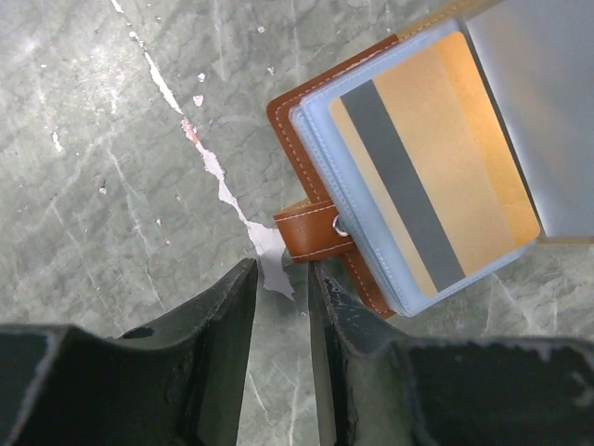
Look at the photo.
viewer distance to the spot at 289,285	162 mm
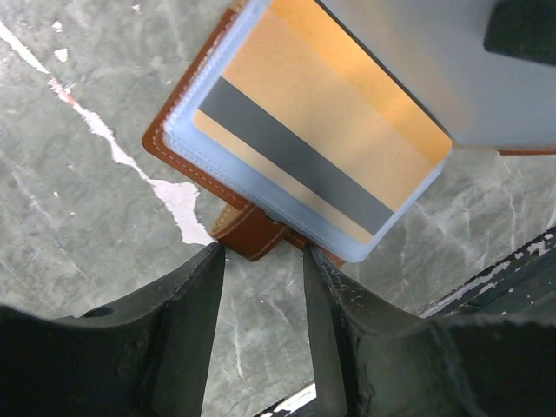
viewer distance to the spot at 307,380	195 mm
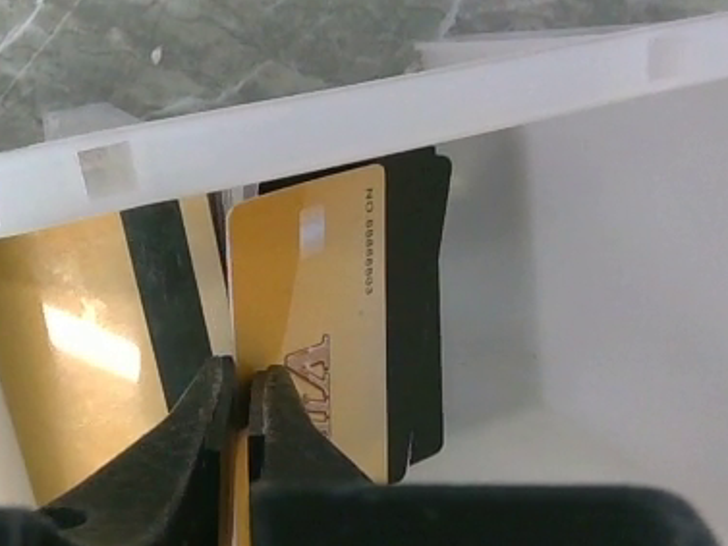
viewer distance to the spot at 520,359	231 mm
